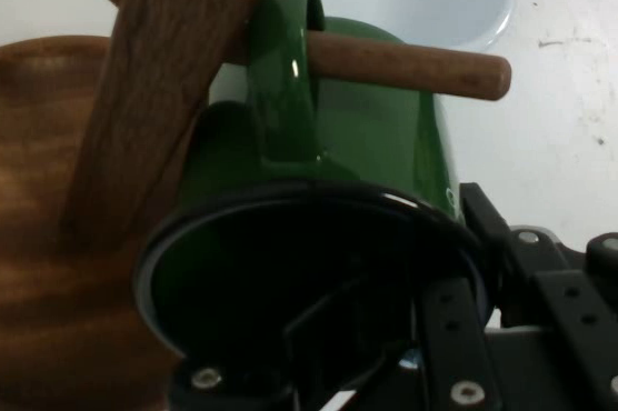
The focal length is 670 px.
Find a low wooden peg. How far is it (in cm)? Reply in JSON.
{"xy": [420, 69], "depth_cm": 15.6}
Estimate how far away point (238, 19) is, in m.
0.147
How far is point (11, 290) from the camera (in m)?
0.233
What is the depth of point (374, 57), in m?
0.161
